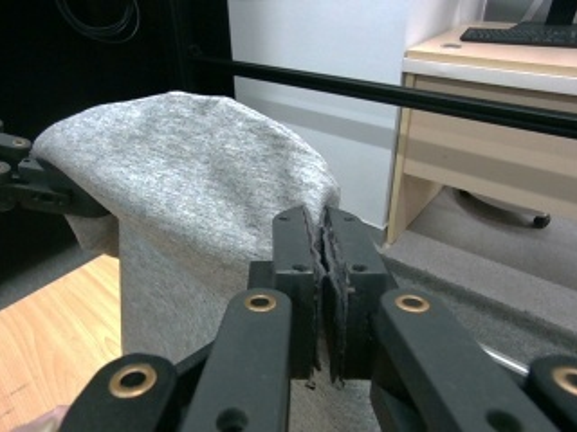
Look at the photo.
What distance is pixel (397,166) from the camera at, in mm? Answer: The camera is 1391mm from pixel (397,166).
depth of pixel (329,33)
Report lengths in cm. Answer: 128.4cm.
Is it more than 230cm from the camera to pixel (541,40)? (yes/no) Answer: no
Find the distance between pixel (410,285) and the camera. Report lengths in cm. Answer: About 137.5cm from the camera.
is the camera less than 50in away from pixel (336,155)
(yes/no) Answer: no
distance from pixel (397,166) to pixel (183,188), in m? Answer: Roughly 1.329m in a straight line.
